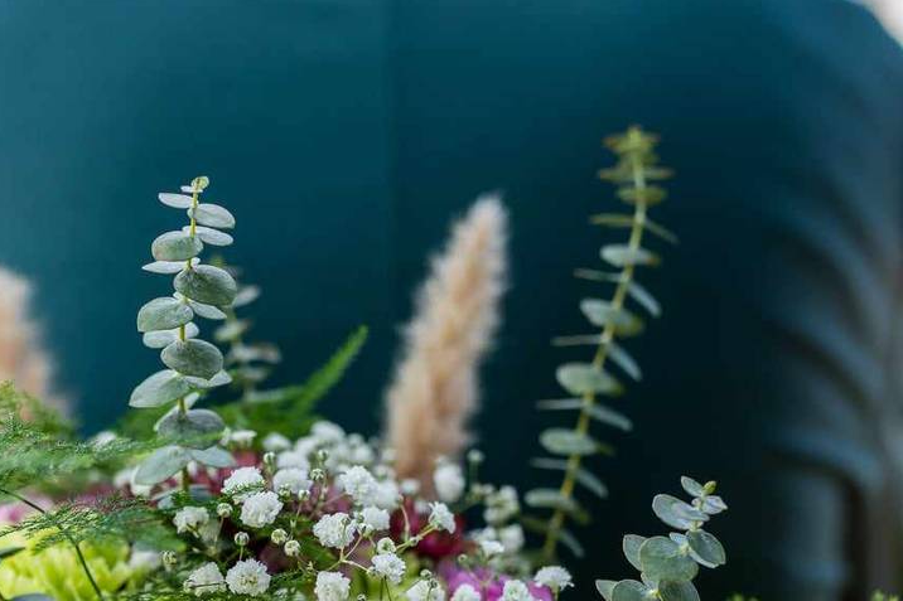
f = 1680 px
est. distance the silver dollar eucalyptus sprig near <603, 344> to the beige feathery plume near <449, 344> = 0.04 metres
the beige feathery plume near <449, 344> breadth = 0.02 metres
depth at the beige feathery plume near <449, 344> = 0.48 metres
